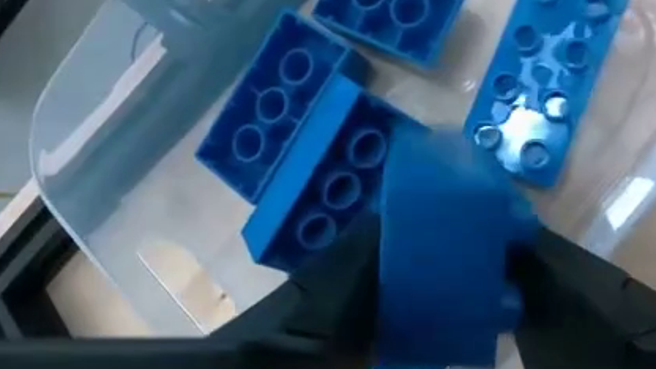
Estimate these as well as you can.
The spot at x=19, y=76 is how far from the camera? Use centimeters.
156.7
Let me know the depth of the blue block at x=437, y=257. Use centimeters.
8.1
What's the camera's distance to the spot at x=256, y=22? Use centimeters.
19.5
